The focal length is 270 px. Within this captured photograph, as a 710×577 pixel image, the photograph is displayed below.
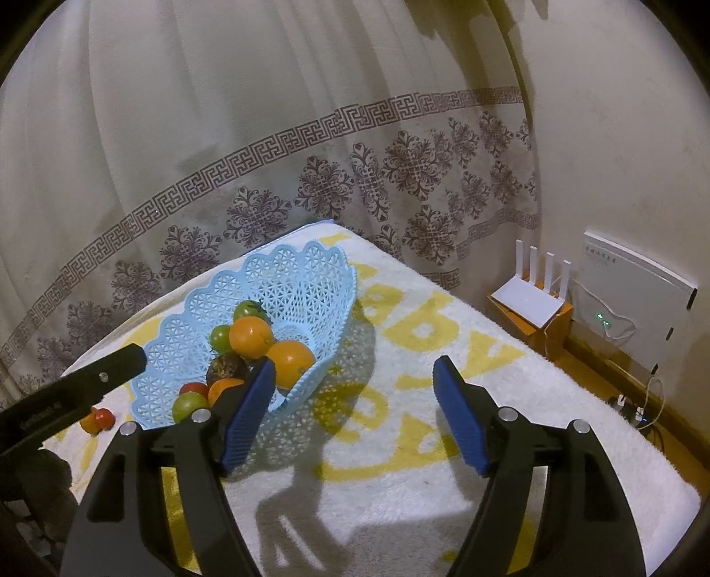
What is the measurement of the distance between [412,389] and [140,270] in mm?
559

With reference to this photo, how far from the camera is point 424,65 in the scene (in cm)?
46.4

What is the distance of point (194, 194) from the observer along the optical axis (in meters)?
0.430

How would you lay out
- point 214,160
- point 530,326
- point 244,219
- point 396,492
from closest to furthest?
point 396,492
point 214,160
point 244,219
point 530,326

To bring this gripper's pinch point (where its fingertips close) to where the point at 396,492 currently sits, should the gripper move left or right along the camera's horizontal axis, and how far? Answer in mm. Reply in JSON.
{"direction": "right", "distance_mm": 21}

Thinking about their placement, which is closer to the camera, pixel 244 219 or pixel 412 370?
pixel 412 370

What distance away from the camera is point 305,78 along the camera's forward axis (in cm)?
40.3

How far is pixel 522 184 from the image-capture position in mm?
660

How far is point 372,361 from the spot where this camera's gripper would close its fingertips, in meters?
0.065

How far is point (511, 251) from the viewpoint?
832 mm

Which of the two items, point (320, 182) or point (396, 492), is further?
point (320, 182)

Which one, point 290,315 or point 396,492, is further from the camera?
point 290,315

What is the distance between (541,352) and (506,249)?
1.205 feet

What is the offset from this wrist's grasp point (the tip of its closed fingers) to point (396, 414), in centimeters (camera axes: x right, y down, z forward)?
(2.5, 3.7, 2.1)

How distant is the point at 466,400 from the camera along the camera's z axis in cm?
8.2

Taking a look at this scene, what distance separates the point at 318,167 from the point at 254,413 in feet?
1.685

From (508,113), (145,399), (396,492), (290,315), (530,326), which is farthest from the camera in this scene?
(530,326)

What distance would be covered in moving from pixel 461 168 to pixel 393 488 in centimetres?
73.7

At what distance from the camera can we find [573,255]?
649mm

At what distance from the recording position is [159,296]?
0.481 metres

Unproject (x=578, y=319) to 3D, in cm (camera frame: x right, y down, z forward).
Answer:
(75.8, 9.6, 68.2)

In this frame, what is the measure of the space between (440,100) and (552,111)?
33.4 centimetres

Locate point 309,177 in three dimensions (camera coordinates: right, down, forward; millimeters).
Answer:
(-85, -227, 508)

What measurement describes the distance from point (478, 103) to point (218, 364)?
84.2 centimetres

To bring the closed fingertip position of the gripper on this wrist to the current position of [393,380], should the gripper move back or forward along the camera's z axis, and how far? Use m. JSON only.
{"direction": "forward", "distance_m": 0.043}

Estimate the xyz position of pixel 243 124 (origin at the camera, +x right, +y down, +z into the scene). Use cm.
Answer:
(-20.1, -30.8, 40.6)

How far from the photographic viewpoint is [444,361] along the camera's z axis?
4.23 inches
